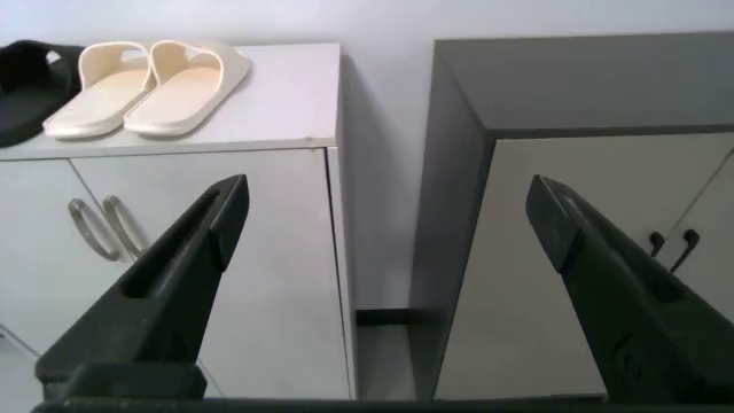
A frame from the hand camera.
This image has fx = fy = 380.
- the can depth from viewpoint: no can in view
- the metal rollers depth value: not in frame
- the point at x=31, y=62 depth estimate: 19.4 inches
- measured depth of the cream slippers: 18.0 inches
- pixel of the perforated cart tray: not visible
